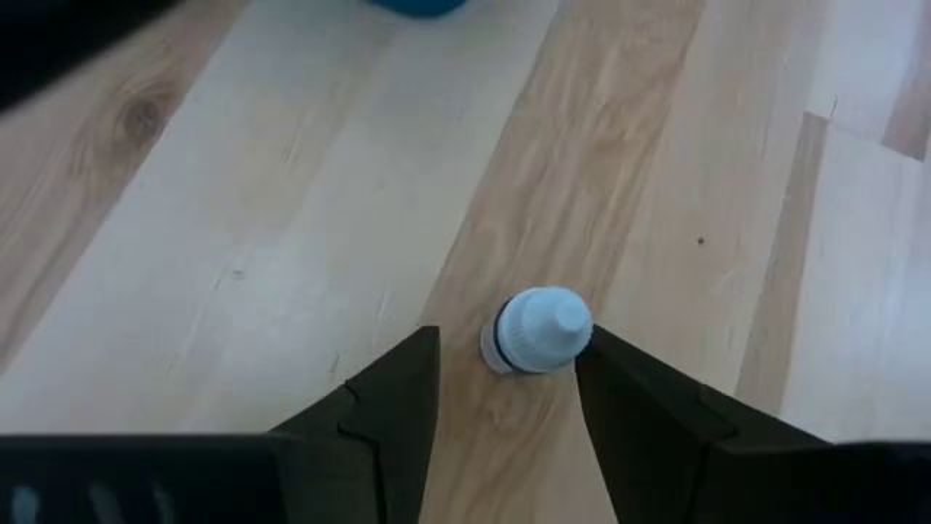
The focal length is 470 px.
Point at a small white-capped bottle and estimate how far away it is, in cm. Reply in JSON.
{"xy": [541, 331], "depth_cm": 9.8}
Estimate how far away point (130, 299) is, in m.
0.122
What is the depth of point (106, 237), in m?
0.125
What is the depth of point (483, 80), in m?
0.147
